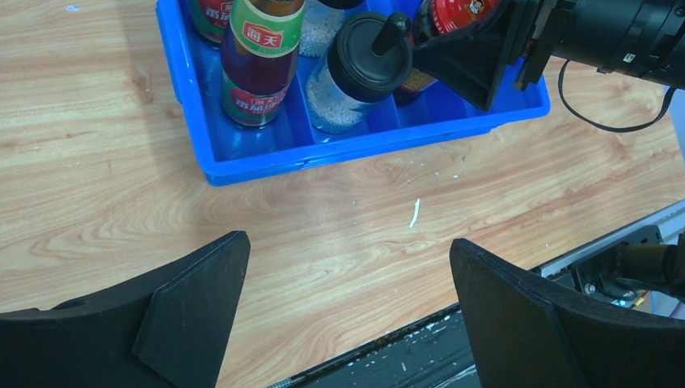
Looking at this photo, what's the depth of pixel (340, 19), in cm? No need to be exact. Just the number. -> 29
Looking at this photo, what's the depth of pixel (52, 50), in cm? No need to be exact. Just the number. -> 29
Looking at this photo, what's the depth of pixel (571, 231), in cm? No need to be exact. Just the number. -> 47
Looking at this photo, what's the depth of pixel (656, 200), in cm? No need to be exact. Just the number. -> 55
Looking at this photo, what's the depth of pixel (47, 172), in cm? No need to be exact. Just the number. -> 28
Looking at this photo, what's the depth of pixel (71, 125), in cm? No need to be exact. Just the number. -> 28
